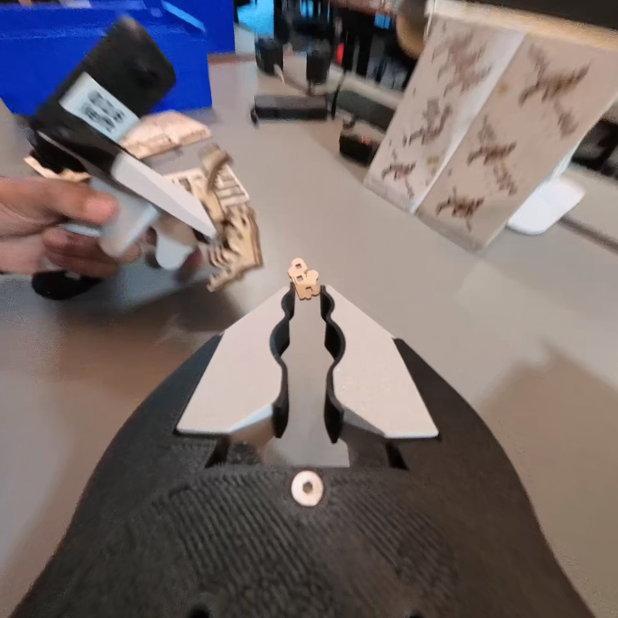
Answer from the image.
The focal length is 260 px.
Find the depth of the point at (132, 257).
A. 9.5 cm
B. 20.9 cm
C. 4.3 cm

B.

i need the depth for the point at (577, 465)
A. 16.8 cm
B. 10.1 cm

A.

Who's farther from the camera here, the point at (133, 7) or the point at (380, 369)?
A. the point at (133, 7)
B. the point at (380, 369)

A.

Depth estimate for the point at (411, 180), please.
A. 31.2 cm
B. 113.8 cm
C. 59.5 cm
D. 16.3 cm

A.

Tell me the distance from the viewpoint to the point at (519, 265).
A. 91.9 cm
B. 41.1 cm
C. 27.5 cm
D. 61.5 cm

C.

